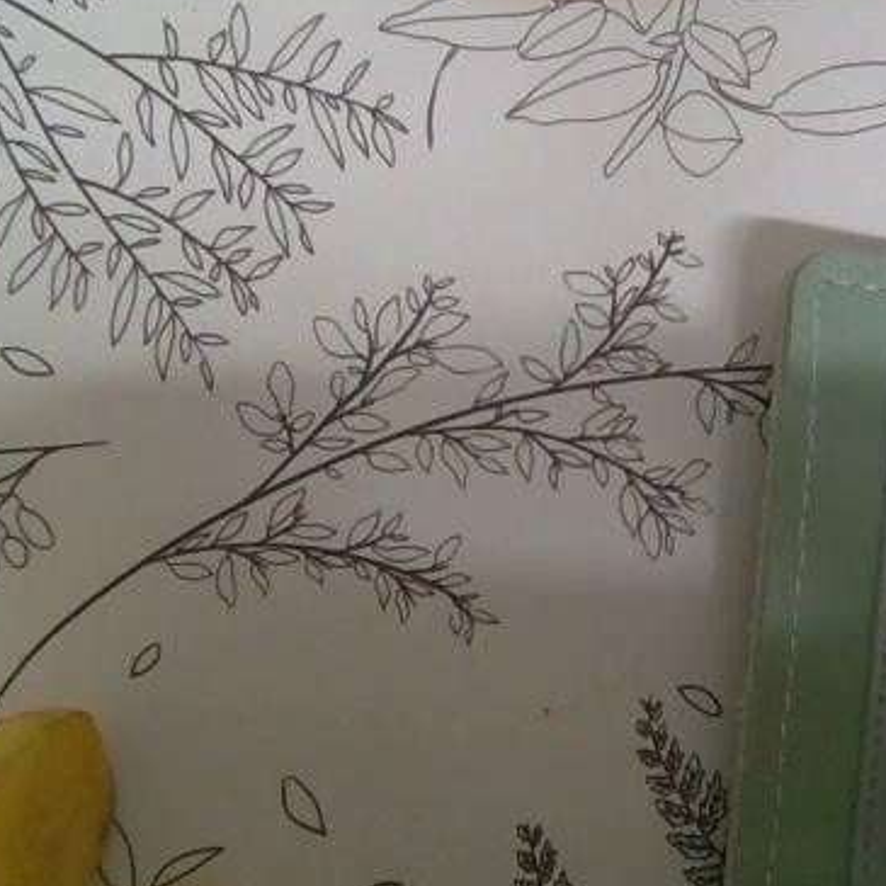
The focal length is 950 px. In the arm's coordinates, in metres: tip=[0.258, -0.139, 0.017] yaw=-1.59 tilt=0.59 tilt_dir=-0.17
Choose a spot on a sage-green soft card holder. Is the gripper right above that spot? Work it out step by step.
Sage-green soft card holder: at (816, 673)
Spot straight below the gripper: (569, 734)
Offset right in the picture ≈ 0.027 m
Offset up in the picture ≈ 0.006 m
Picture right, in the arm's axes = (cos(yaw), sin(yaw)) = (cos(-1.59), sin(-1.59)) = (-0.019, -1.000)
Picture up, in the arm's axes = (-sin(yaw), cos(yaw)) = (1.000, -0.019)
Move = offset right · picture right + offset up · picture up = 0.027 · (-0.019, -1.000) + 0.006 · (1.000, -0.019) = (0.005, -0.027) m
Goal = tip + move = (0.258, -0.139) + (0.005, -0.027) = (0.263, -0.166) m
Distance to move = √(0.005² + (-0.027)²) = 0.027 m
Lined up (within 0.02 m)? 0.027 ≥ 0.02, so no
